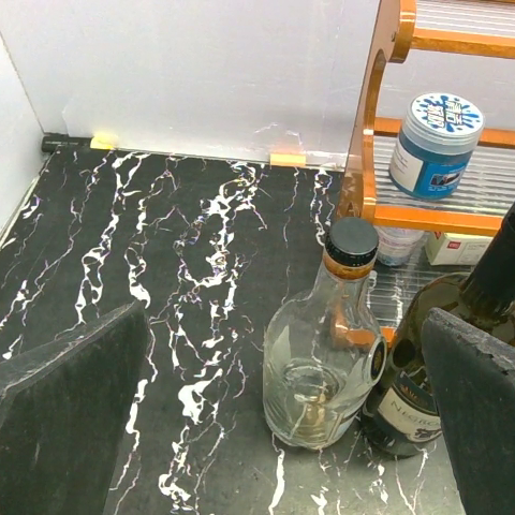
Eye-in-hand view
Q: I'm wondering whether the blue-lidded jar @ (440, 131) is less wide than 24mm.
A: No
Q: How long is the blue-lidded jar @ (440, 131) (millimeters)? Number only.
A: 89
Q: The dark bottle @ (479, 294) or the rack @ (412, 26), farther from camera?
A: rack
